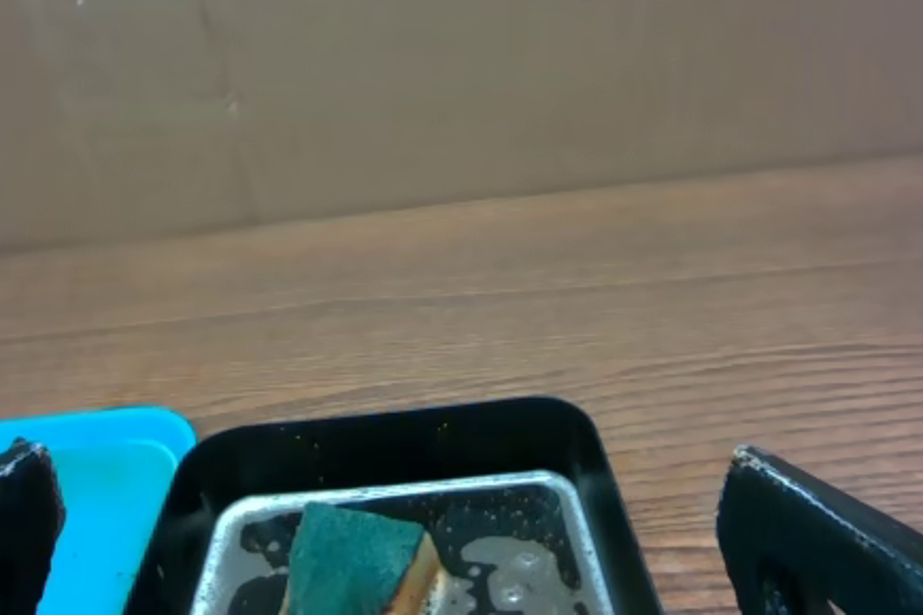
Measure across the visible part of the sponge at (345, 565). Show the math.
Real span ≈ 5.7 cm
Edge pixels: (290, 556), (435, 580)
Span in pixels = √((435 − 290)² + (580 − 556)²) = 147 px
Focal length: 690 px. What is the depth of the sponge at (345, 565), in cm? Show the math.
Distance = focal length × real span / span in pixels = 690 × 5.7 / 147 = 26.8 cm
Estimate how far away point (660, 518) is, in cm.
29.7
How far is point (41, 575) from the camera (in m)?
0.091
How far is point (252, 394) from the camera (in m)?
0.419
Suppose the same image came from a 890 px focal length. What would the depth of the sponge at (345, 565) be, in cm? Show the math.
Distance = focal length × real span / span in pixels = 890 × 5.7 / 147 = 34.5 cm
